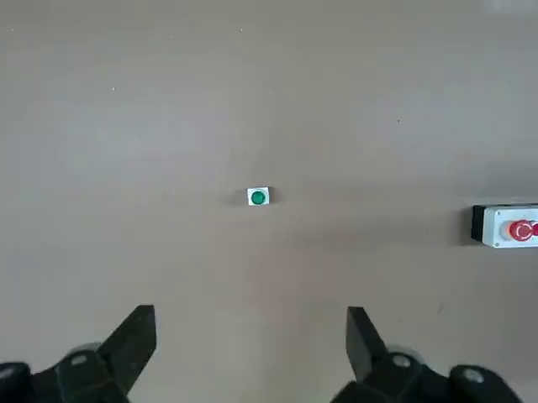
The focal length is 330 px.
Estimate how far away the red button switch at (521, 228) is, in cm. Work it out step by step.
Real size ≈ 3.8 cm
Edge pixels: (521, 220), (521, 241)
Apparent size = 241 - 220 = 21 px
Depth = focal length * real size / apparent size = 330 * 3.8 / 21 = 59.7 cm
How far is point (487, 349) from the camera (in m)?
0.687
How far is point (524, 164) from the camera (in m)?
0.633
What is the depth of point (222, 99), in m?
0.605
